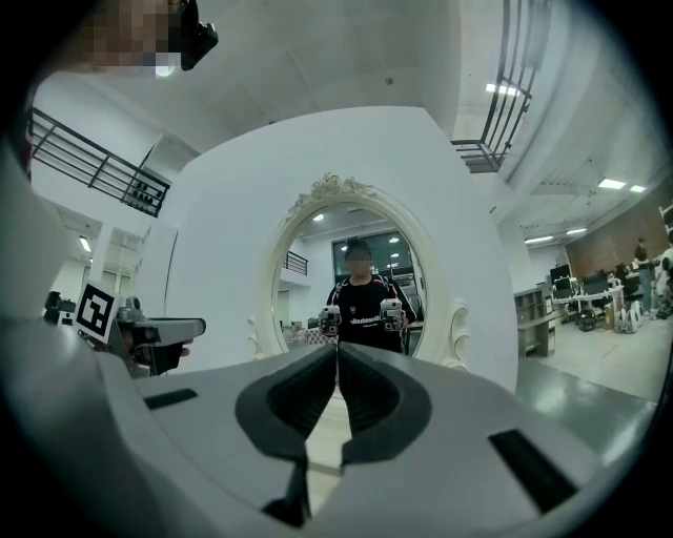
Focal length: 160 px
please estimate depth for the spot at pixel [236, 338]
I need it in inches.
Roughly 19.1 in.
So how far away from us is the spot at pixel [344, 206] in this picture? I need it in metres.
Roughly 0.483 m.
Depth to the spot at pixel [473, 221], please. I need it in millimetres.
Roughly 350 mm.
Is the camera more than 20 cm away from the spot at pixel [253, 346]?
Yes.
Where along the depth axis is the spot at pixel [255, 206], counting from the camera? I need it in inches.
Roughly 23.7 in.
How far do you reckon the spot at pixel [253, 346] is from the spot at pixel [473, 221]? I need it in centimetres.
Roughly 76.0 cm.
